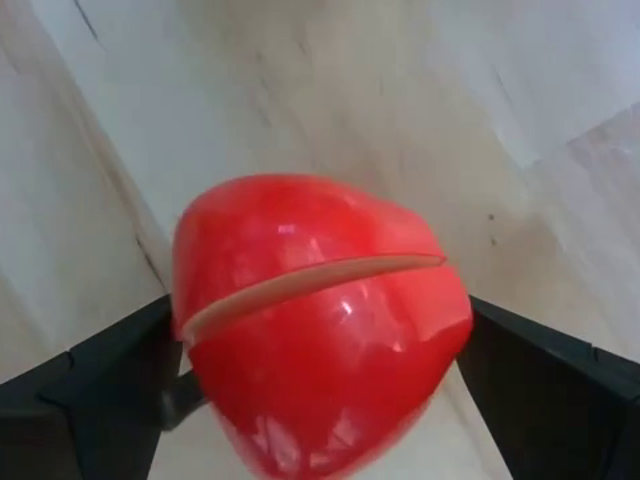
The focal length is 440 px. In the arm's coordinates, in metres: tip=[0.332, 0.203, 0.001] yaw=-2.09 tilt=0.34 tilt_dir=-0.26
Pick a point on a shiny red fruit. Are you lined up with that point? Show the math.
Shiny red fruit: pixel (316, 339)
Going straight down, the gripper lands at: (328, 313)
Gap right in the picture ≈ -0.002 m
Gap up in the picture ≈ 0.004 m
Picture right, in the arm's axes = (cos(yaw), sin(yaw)) = (cos(-2.09), sin(-2.09)) = (-0.496, -0.868)
Picture up, in the arm's axes = (-sin(yaw), cos(yaw)) = (0.868, -0.496)
Move = gap right * picture right + gap up * picture up = -0.002 * (-0.496, -0.868) + 0.004 * (0.868, -0.496) = (0.004, 0.000) m
Goal = tip + move = (0.332, 0.203) + (0.004, 0.000) = (0.336, 0.203) m
Length of the move = sqrt(0.004^2 + 0.000^2) = 0.004 m
Lined up (within 0.02 m)? 0.004 < 0.02, so yes
